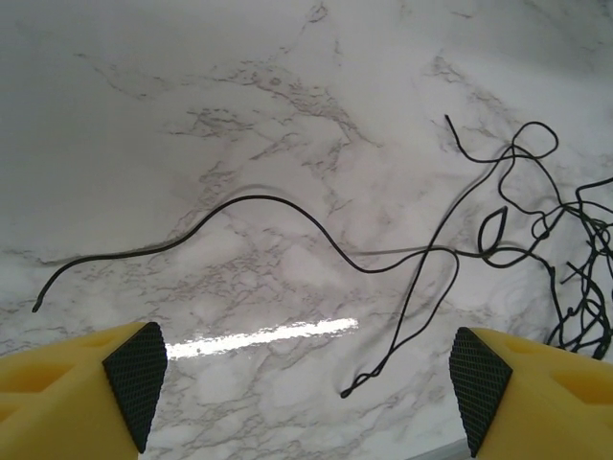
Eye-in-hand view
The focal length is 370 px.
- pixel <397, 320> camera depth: 23.7 cm
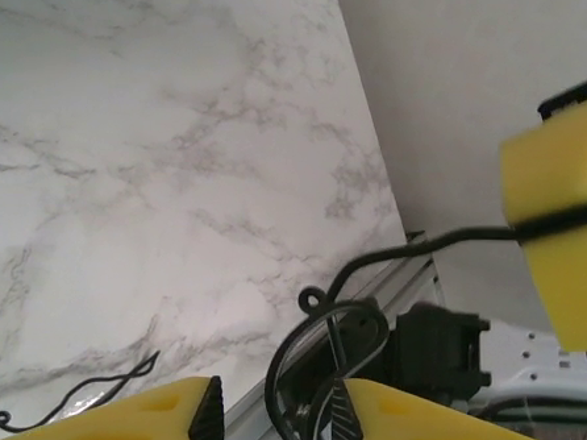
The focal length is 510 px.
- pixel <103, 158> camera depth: 35.1 cm
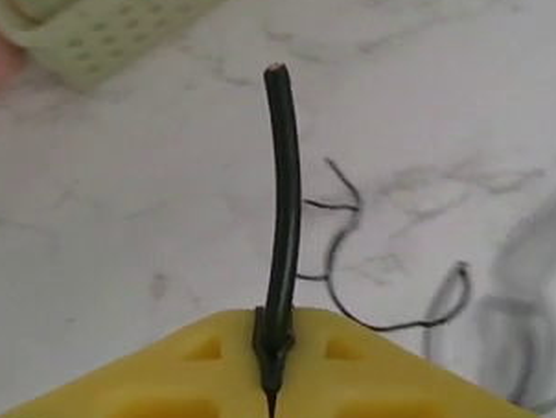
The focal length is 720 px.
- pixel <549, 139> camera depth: 37.3 cm
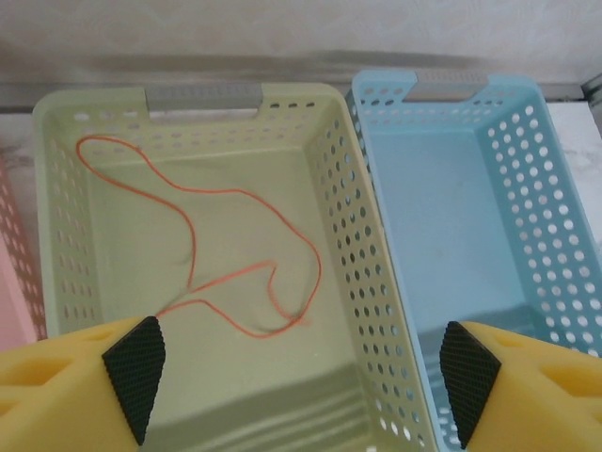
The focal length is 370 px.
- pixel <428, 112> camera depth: 37.2 cm
